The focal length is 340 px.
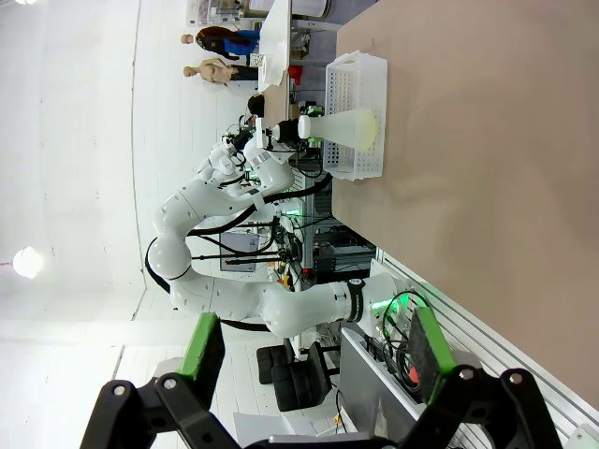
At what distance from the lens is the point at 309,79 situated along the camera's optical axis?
324.9 cm

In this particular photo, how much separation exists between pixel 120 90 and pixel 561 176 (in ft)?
13.76

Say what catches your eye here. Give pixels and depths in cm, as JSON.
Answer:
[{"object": "flask", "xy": [345, 128], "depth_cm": 74.4}, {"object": "yellow solution", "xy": [365, 126], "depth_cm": 71.0}]

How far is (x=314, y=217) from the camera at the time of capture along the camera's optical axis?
203.6 cm

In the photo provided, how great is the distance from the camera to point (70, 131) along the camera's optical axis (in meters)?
3.31

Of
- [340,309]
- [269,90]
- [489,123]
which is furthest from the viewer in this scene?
[269,90]

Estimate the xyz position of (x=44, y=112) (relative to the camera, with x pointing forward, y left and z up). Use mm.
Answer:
(3135, 3160, 1430)

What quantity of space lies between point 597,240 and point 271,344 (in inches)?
148.85

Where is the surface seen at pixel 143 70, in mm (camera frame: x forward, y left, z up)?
(3367, 1849, 1849)

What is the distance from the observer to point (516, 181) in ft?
1.27

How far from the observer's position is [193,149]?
12.399 ft

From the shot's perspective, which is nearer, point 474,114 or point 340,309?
point 474,114

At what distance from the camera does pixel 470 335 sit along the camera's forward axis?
662mm

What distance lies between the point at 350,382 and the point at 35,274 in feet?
14.77

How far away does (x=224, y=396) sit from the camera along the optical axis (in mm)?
2877

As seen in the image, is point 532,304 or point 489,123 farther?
point 489,123

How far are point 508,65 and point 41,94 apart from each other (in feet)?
15.19

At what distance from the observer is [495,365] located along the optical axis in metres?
0.58
